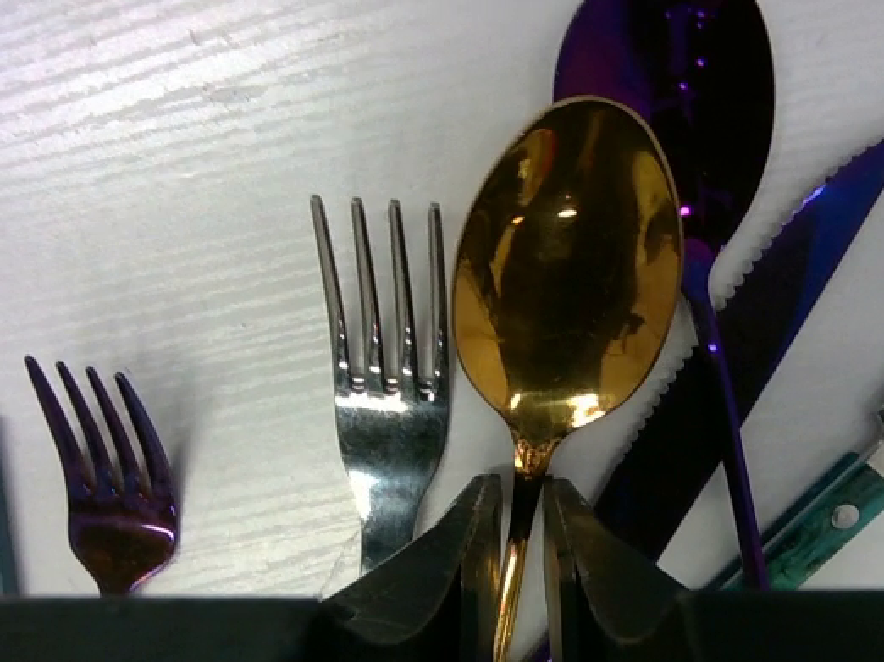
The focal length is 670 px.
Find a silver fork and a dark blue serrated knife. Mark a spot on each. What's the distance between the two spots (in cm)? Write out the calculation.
Silver fork: at (392, 417), depth ≈ 14.3 cm
Dark blue serrated knife: at (654, 485), depth ≈ 14.9 cm
Offset in the image plane ≈ 5.9 cm
Depth offset = 14.9 - 14.3 = 0.6 cm
Total distance = √(offset in the image plane² + depth offset²) = √(5.9² + 0.6²) = 5.9 cm
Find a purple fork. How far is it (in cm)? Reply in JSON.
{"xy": [124, 524], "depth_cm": 14.7}
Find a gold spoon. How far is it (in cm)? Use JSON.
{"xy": [571, 239], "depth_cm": 12.2}
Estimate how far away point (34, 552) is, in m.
0.151
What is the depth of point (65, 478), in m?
0.143
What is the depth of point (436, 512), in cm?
15.2
